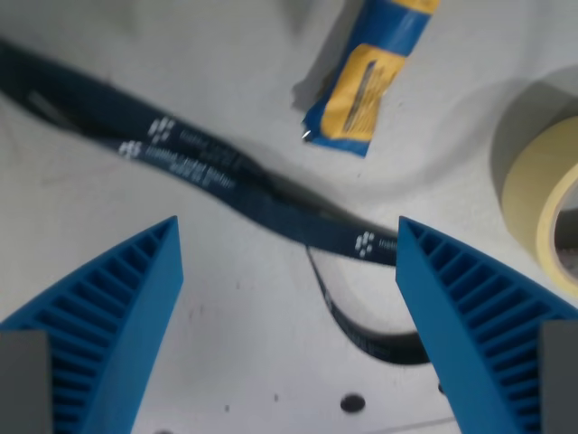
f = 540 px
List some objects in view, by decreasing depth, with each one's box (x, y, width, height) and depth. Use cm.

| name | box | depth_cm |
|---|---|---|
| black lanyard strap | [0, 42, 428, 322] | 29.8 |
| beige masking tape roll | [502, 118, 76, 179] | 29.4 |
| blue and yellow tube | [303, 0, 137, 157] | 26.2 |

